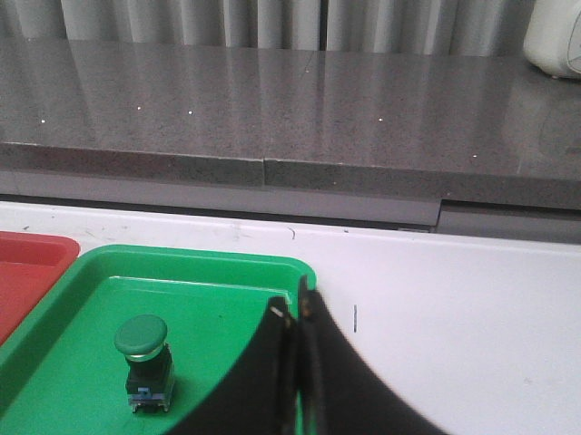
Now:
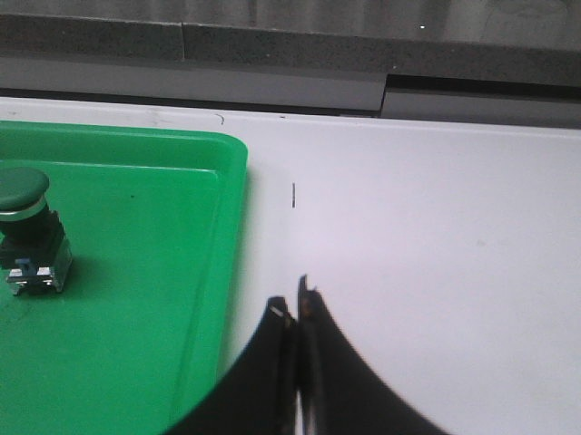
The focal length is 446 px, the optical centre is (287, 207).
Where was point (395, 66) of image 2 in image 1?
[449, 193]
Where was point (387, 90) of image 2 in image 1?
[442, 209]
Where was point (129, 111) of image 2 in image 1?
[216, 225]
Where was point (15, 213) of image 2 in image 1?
[143, 356]
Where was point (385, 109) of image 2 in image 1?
[441, 224]
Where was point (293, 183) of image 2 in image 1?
[355, 305]
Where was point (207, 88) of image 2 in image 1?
[281, 205]
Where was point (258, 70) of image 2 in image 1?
[325, 192]
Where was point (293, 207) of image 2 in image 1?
[355, 331]
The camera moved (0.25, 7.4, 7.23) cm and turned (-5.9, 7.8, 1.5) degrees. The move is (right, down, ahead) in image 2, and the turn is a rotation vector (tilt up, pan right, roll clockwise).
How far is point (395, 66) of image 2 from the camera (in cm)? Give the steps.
Same point in image 1: (449, 193)
Lens distortion: small
Corrected for the turn = (449, 193) rotated by (5.9, -7.8, -1.5) degrees = (383, 145)
Parallax in y = 145 - 66 = 79 px
Pixels from centre = 145 - 207 = -62 px
Depth = (focal length * move down - pixels from centre * move ahead) / parallax = (446 * 7.4 - (-62) * 7.23) / 79 = (3300.4 - (-448.26)) / 79 = 3748.66 / 79 = 47.5 cm
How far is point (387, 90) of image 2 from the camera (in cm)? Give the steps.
Same point in image 1: (442, 209)
Lens distortion: small
Corrected for the turn = (442, 209) rotated by (5.9, -7.8, -1.5) degrees = (377, 160)
Parallax in y = 160 - 90 = 70 px
Pixels from centre = 160 - 207 = -47 px
Depth = (focal length * move down - pixels from centre * move ahead) / parallax = (446 * 7.4 - (-47) * 7.23) / 70 = (3300.4 - (-339.81)) / 70 = 3640.21 / 70 = 52.0 cm
